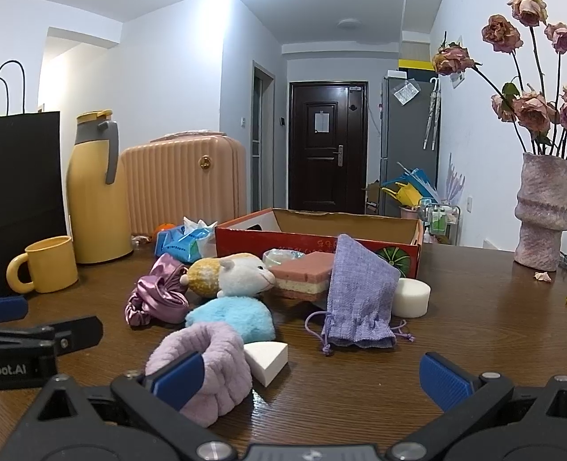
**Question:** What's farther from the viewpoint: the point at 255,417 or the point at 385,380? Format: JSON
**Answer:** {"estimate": "point at 385,380"}

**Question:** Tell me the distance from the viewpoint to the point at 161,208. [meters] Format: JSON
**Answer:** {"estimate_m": 0.744}

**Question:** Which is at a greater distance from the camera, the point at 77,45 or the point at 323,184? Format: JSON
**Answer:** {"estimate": "point at 323,184"}

